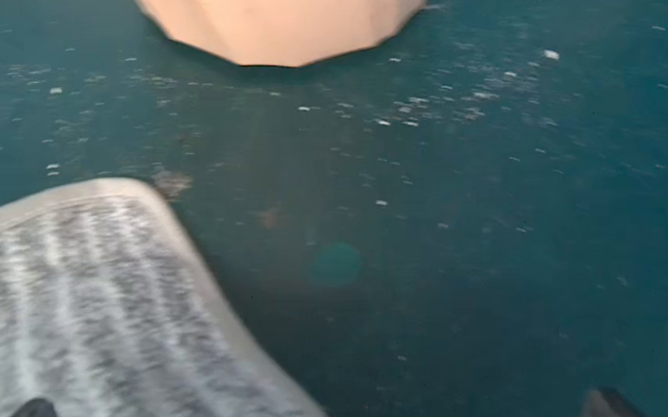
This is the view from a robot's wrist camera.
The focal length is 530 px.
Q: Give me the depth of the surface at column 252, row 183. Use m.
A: Somewhere near 0.195 m.
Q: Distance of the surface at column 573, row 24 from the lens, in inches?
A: 9.5 in or so.
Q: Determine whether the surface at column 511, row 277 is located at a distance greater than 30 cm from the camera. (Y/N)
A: N
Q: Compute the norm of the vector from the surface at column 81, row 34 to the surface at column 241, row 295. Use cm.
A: Straight line: 14.4 cm.
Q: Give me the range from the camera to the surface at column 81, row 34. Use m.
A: I'd say 0.230 m.
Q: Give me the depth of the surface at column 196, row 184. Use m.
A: Close to 0.194 m.
